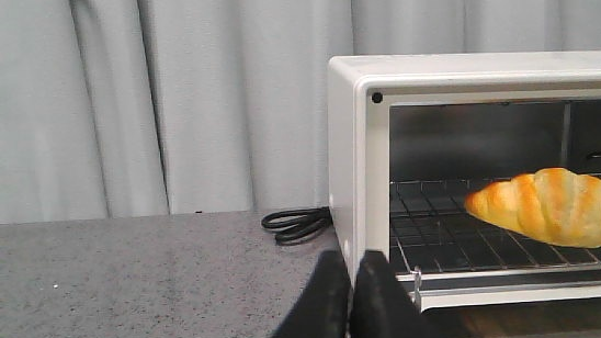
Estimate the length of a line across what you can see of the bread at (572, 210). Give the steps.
Real span ≈ 5.7 cm
Edges: (563, 245), (582, 175)
Span in pixels = √((582 - 563)² + (245 - 175)²) = 73 px
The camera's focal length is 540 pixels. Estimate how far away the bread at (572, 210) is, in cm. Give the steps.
Distance from the camera = focal length × real span / span in pixels = 540 × 5.7 / 73 = 42.2 cm
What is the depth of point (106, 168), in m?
0.682
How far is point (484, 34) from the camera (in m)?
0.713
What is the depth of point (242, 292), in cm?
50.0
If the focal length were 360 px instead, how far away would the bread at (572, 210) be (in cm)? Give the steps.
Distance from the camera = focal length × real span / span in pixels = 360 × 5.7 / 73 = 28.1 cm
